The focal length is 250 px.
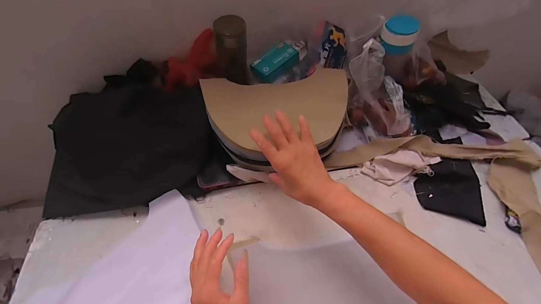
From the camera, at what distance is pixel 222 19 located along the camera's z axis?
18.86 inches

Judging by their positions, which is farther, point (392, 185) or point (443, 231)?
point (392, 185)

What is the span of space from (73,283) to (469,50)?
3.299ft

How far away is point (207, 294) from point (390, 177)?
373 millimetres

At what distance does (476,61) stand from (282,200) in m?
0.651

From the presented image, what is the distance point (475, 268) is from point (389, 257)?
0.216 meters

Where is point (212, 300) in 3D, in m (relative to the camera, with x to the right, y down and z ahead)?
(-0.068, 0.174, 0.294)

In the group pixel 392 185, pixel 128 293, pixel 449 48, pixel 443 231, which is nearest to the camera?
pixel 128 293

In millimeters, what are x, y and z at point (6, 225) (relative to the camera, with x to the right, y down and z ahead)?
(-978, 274, 930)

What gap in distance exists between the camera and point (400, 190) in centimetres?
47.3

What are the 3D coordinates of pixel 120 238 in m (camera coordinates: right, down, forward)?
(-0.256, 0.148, 0.429)

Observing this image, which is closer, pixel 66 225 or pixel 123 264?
pixel 123 264

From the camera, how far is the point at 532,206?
0.421 meters

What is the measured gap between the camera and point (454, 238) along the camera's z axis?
0.420m

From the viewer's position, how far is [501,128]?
54.7 cm

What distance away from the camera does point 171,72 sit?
59.2cm

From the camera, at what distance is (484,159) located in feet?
1.608

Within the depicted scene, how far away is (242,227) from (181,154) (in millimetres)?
189

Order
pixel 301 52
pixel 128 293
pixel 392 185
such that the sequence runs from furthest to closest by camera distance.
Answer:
pixel 301 52
pixel 392 185
pixel 128 293

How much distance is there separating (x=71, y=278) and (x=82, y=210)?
0.125m

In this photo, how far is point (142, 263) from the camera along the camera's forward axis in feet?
1.310

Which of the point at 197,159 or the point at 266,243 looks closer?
the point at 266,243

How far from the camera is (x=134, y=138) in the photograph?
50.5cm
